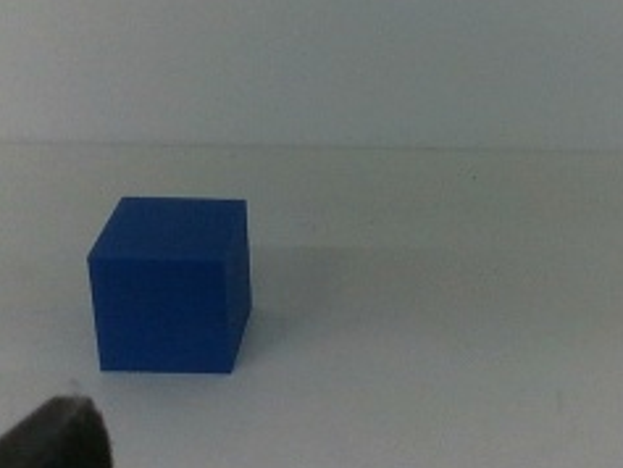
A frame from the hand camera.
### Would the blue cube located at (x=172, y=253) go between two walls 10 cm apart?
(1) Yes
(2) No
(1) Yes

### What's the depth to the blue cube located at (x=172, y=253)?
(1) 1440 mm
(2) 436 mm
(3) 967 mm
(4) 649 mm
(2) 436 mm

